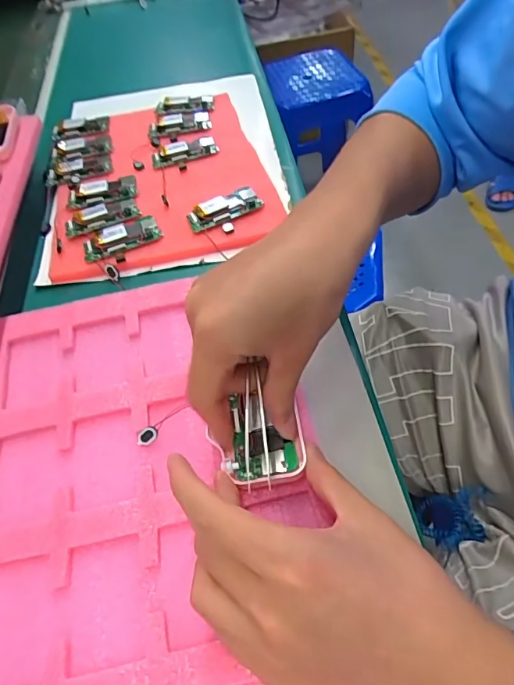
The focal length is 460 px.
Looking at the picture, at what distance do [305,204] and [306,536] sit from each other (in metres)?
0.19

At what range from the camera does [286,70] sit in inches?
47.54

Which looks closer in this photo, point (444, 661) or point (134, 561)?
point (444, 661)

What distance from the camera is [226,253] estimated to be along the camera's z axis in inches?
16.54

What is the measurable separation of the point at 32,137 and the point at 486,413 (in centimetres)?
54.5

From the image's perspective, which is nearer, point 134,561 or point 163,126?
point 134,561

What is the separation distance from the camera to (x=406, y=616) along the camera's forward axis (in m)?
0.19

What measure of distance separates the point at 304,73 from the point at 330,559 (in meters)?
1.27

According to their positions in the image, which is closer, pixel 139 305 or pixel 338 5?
pixel 139 305

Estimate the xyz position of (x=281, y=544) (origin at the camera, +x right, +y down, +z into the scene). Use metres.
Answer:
(0.011, 0.089, 0.202)

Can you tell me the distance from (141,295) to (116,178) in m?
0.19

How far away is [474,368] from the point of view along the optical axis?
0.45 m

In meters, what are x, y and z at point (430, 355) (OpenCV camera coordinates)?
(0.175, 0.013, 0.463)

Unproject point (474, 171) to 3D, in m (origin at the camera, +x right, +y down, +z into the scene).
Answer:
(0.172, -0.136, 0.364)

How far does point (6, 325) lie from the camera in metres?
0.38

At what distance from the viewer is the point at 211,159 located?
0.50 meters

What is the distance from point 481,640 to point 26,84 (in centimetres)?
85.0

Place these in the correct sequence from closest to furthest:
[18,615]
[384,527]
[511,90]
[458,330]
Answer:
1. [384,527]
2. [18,615]
3. [511,90]
4. [458,330]

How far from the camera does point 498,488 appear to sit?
0.41 metres

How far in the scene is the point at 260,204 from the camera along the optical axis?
44.4cm

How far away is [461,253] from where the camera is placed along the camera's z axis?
1.72m

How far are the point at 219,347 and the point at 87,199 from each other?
1.018 feet

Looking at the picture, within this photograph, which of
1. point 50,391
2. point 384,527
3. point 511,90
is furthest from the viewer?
point 50,391
